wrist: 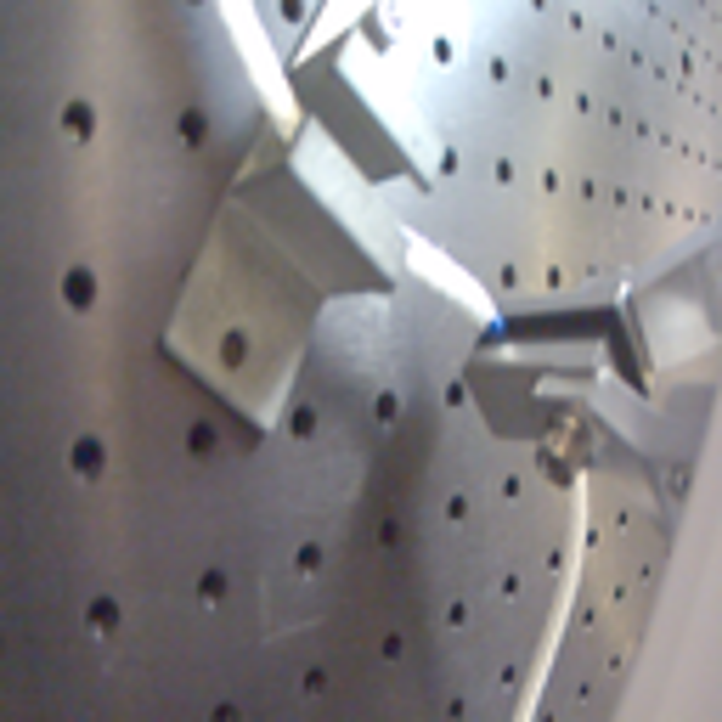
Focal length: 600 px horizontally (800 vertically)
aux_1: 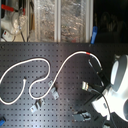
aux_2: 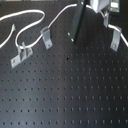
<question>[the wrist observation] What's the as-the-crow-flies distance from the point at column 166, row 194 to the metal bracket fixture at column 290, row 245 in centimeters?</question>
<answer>roughly 2.7 centimetres</answer>
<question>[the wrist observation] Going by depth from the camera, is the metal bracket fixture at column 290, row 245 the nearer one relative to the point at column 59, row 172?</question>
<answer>no</answer>
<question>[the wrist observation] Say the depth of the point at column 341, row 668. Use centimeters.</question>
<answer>roughly 14.5 centimetres</answer>
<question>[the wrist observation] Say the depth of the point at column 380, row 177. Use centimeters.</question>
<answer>roughly 13.5 centimetres</answer>
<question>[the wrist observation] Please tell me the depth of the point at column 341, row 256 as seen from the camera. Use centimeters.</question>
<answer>roughly 11.6 centimetres</answer>
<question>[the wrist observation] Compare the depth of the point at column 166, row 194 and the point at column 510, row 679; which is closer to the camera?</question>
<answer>the point at column 166, row 194</answer>
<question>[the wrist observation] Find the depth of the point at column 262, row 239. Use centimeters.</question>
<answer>roughly 12.5 centimetres</answer>
